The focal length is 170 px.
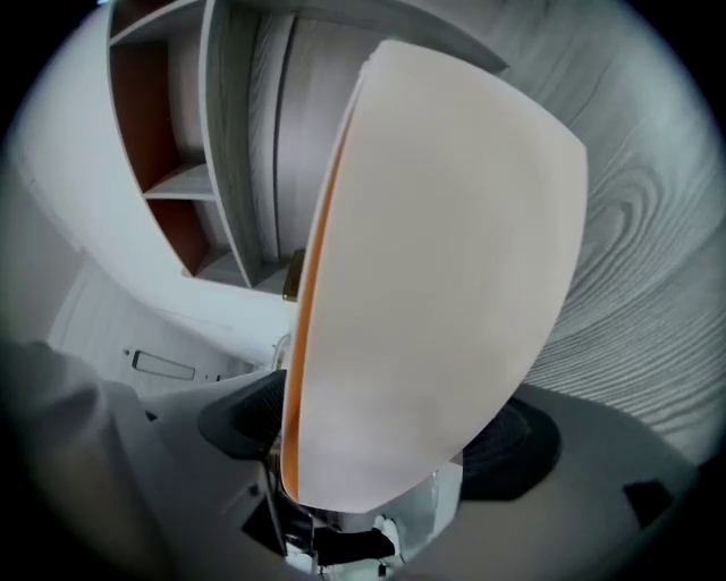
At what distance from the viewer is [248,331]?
1.378m

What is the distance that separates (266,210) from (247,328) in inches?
51.42

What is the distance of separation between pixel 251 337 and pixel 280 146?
181.3 cm

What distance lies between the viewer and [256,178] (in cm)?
29.9

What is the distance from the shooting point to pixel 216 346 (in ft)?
8.093

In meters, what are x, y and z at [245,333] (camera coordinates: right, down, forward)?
(-1.141, 0.411, 1.435)

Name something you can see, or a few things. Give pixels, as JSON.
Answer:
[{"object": "shelf", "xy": [233, 136]}]

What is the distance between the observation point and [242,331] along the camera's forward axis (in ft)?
4.653

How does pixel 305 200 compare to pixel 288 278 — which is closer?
pixel 305 200

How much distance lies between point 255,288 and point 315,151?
0.398 metres

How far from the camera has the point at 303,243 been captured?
1.579 ft

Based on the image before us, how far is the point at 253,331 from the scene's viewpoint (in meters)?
1.376

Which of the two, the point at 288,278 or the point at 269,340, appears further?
the point at 269,340

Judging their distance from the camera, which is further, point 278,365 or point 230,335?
point 230,335

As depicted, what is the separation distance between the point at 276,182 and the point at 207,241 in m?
0.352

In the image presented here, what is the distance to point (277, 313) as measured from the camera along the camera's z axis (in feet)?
3.233

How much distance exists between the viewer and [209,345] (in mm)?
2512

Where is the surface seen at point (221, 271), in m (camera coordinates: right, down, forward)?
(-0.445, -0.058, 0.445)
